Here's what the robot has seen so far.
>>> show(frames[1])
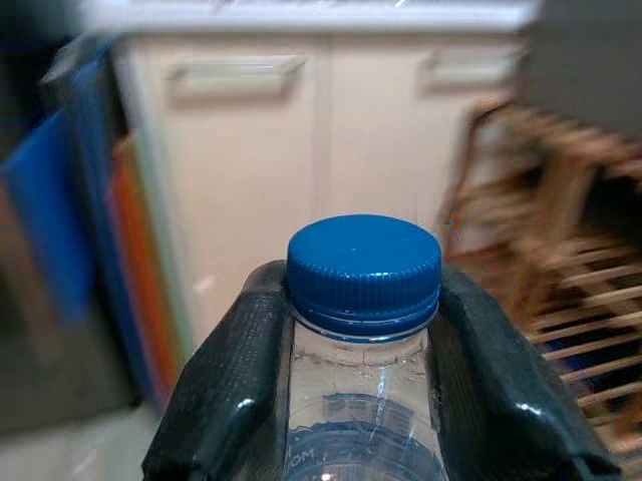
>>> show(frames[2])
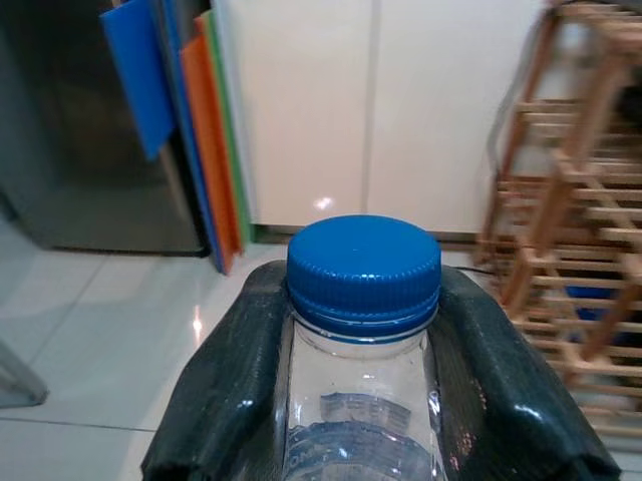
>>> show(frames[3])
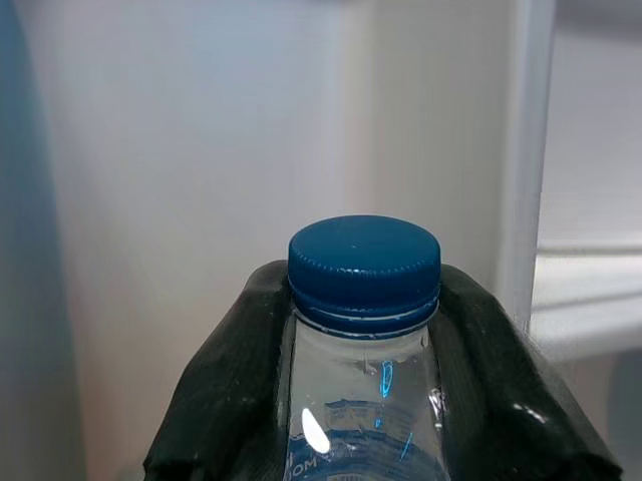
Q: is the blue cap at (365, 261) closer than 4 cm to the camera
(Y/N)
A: N
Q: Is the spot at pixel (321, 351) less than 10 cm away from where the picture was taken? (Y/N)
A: Y
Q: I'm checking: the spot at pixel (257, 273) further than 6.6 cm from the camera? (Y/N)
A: Y
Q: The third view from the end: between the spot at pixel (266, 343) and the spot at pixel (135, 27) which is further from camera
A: The spot at pixel (135, 27) is farther.
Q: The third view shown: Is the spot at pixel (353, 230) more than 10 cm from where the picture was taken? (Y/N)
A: N
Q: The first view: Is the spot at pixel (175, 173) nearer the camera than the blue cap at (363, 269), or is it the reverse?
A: the blue cap at (363, 269)
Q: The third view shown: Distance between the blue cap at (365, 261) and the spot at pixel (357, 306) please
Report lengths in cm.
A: roughly 0.8 cm
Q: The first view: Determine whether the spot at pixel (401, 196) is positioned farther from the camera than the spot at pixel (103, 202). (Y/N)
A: Y
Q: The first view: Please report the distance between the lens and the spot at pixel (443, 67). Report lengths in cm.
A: The depth is 76.8 cm.
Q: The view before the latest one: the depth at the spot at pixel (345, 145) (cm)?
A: 94.0 cm or so.
